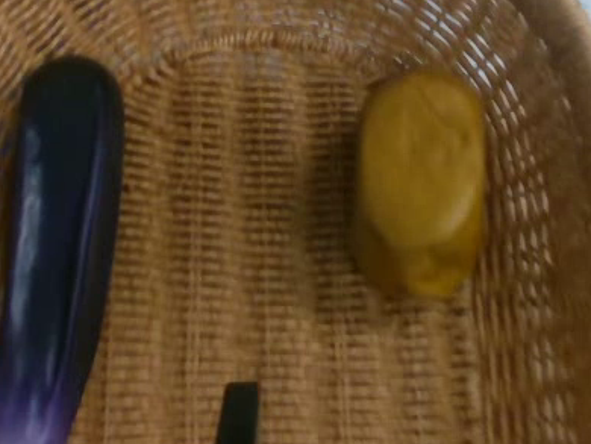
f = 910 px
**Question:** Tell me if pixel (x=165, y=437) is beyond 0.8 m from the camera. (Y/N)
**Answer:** N

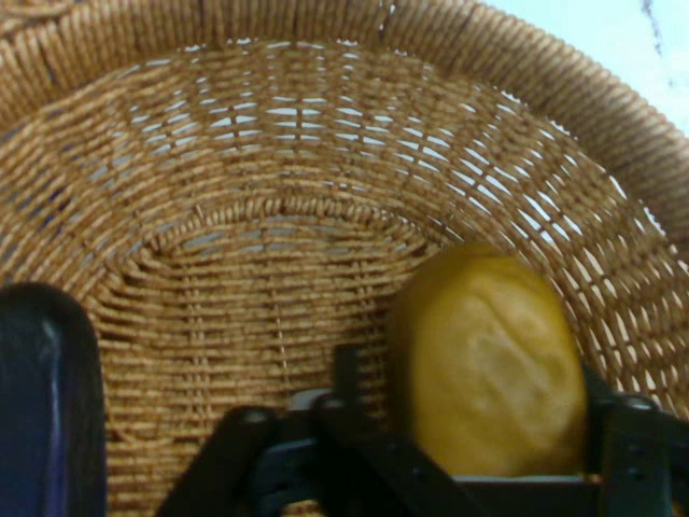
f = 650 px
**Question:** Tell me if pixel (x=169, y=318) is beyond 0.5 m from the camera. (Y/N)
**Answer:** N

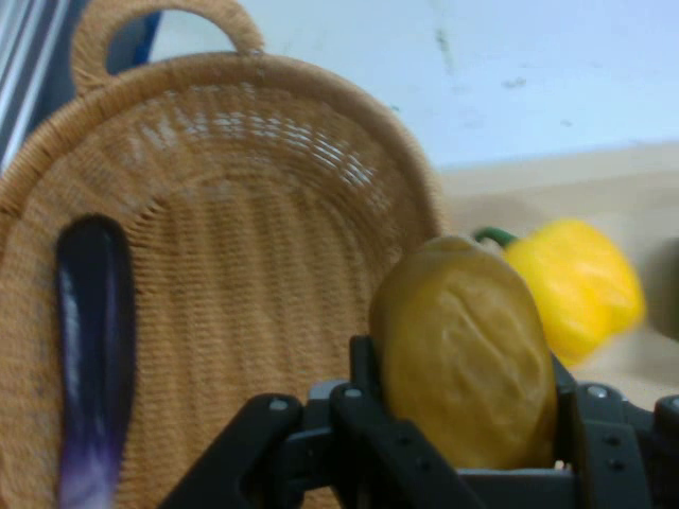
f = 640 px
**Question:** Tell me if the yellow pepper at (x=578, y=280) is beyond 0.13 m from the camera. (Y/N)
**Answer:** Y

